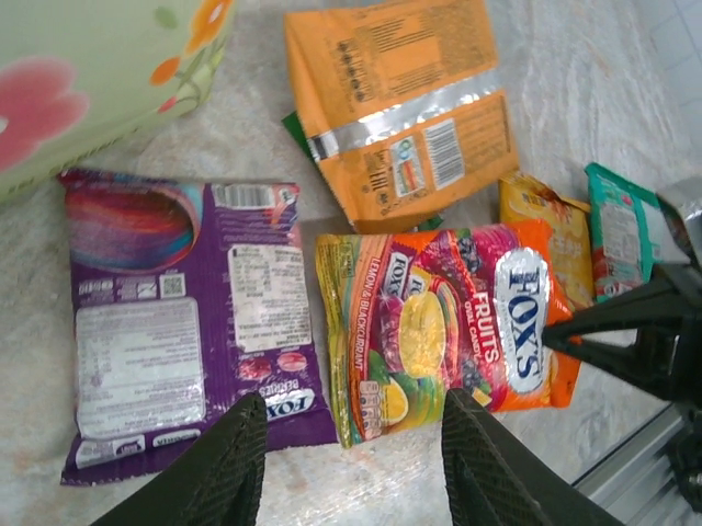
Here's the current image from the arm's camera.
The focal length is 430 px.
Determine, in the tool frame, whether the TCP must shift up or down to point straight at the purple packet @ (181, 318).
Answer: down
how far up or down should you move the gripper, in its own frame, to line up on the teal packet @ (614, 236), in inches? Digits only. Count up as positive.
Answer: -3.7
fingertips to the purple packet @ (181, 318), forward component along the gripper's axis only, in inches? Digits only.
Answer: 4.4
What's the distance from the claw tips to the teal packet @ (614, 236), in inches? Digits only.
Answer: 16.6
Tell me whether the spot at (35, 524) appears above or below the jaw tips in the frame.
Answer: below
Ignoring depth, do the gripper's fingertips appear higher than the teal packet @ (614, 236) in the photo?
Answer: no
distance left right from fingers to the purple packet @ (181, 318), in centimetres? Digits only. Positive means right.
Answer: -8.7
